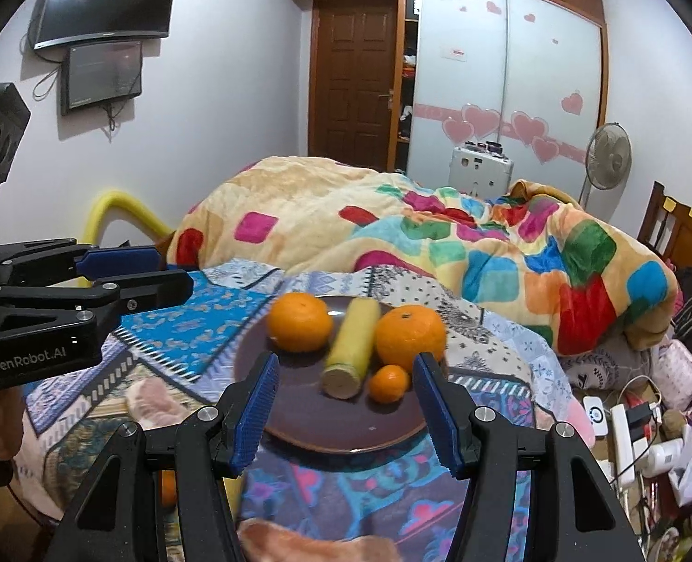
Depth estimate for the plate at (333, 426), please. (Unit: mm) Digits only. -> 204
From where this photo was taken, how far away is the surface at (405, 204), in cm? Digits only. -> 83.0
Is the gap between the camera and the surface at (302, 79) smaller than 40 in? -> no
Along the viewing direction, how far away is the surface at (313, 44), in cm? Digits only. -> 201.0
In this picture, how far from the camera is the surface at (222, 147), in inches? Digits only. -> 63.4
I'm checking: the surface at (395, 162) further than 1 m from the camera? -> yes
